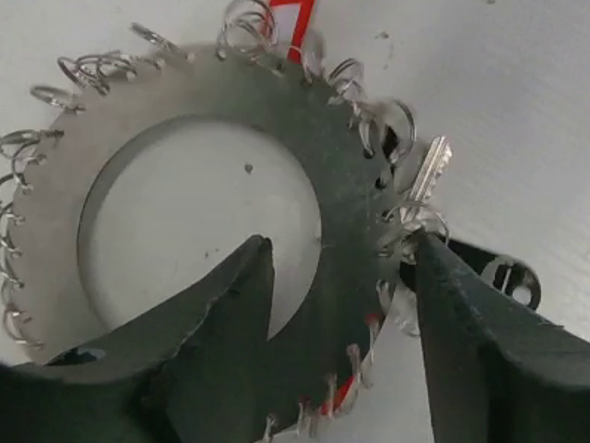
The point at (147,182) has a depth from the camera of 22.6 cm.
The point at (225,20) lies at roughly 22.8 cm from the camera.
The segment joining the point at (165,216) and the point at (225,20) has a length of 8.0 cm.
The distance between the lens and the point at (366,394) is 20.6 cm.
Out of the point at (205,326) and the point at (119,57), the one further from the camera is the point at (119,57).
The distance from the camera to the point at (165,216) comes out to 22.4 cm.
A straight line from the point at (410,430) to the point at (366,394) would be 1.9 cm long.
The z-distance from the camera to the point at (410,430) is 20.3 cm.
